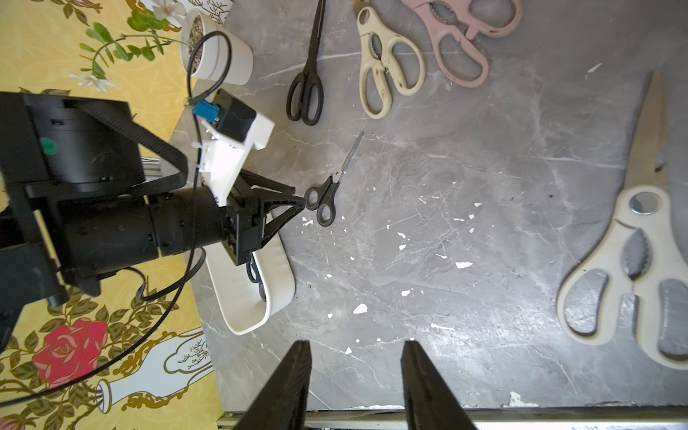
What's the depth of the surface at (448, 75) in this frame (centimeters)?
24.9 centimeters
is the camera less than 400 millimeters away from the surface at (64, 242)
yes
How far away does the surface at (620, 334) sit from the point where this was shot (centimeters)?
19.2 centimeters
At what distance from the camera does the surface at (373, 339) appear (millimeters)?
332 millimeters
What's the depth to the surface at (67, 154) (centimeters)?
15.8 centimeters
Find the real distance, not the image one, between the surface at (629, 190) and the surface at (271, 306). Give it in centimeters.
40.2 centimeters
